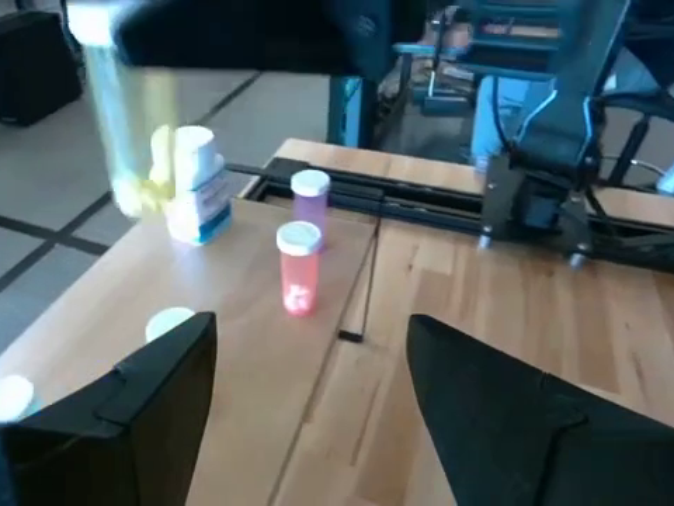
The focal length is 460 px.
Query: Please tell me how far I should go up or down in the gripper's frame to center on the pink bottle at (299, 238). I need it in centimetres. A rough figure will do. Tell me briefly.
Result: You'd move 3 cm down.
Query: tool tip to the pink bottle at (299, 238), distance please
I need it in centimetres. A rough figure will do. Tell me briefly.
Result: That's about 17 cm.
